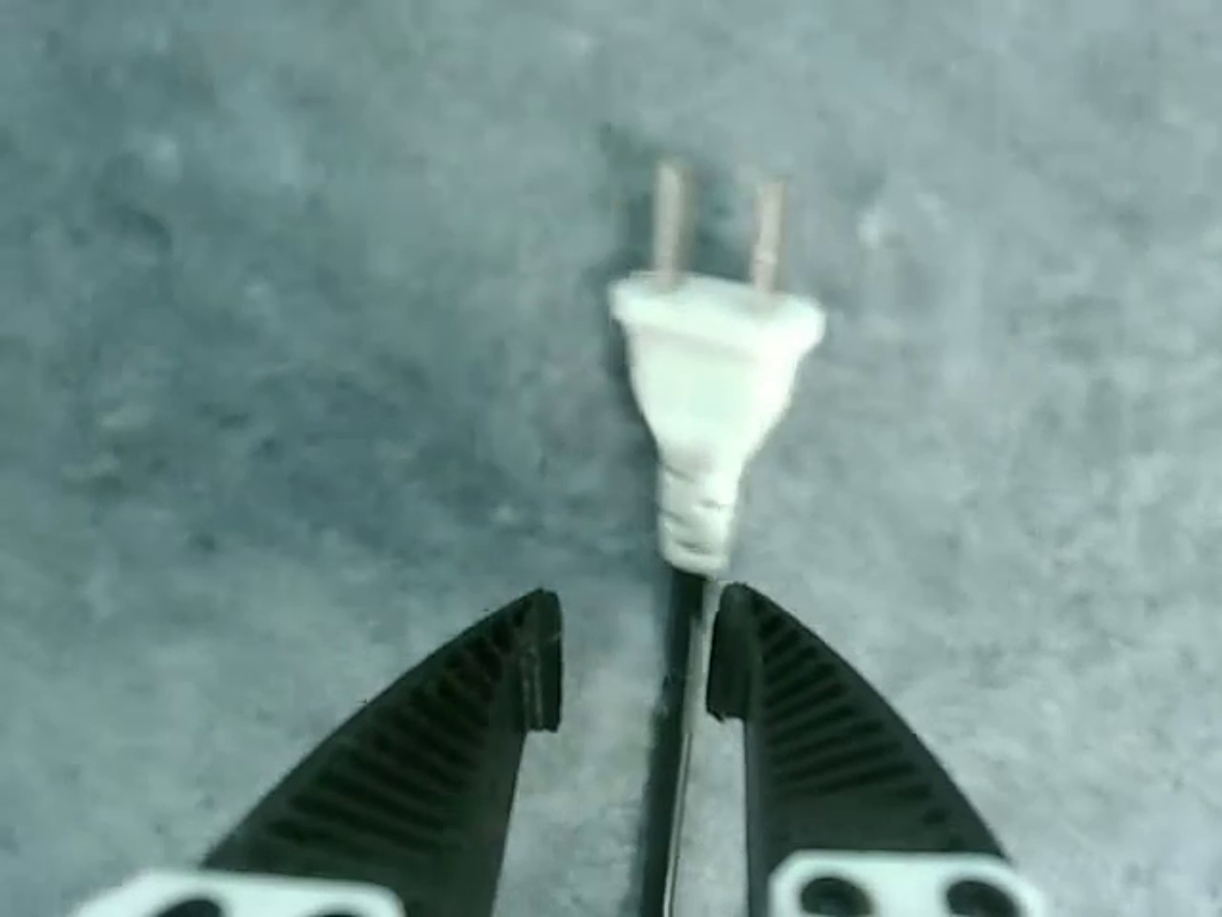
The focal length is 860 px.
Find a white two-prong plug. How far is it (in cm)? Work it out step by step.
Location: (711, 373)
Edges: (622, 333), (792, 398)
Span in the image = √((792 - 622)² + (398 - 333)²) = 182 px
Real span ≈ 2.6 cm
Distance from the camera = focal length · real span / span in the image = 860 · 2.6 / 182 = 12.3 cm
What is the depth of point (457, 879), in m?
0.082
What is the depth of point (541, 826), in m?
0.142
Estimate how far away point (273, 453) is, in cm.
12.7
